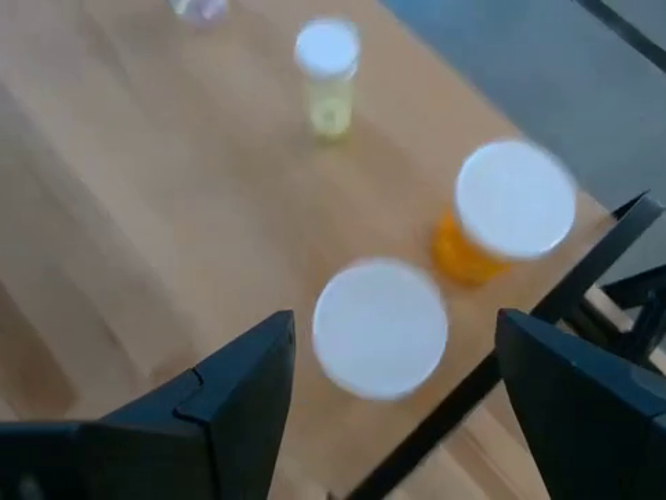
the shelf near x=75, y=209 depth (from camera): 0.39m
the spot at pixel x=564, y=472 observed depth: 0.08m
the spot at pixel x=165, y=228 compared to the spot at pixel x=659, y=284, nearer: The spot at pixel x=165, y=228
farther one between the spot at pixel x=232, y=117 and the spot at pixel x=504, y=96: The spot at pixel x=504, y=96
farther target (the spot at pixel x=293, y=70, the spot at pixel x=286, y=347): The spot at pixel x=293, y=70
